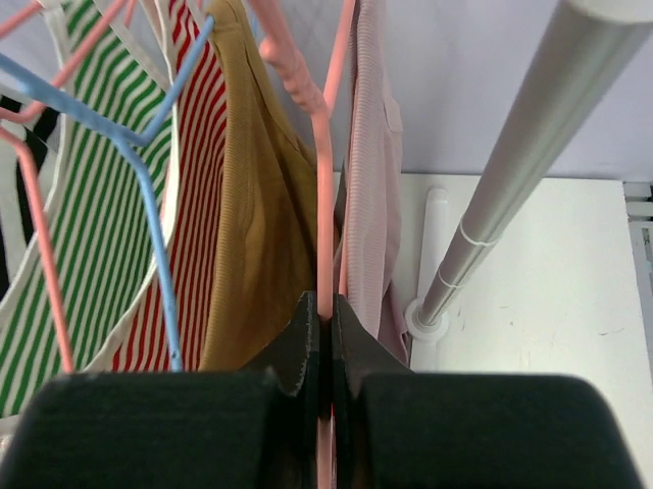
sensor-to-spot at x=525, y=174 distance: 0.132 metres
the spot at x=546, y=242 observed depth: 0.541 metres
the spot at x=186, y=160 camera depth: 0.246 metres
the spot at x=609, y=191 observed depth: 0.554 metres
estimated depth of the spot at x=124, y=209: 0.292 metres
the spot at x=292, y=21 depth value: 0.355 metres
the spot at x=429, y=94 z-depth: 0.433 metres
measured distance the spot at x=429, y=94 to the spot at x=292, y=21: 0.165 metres
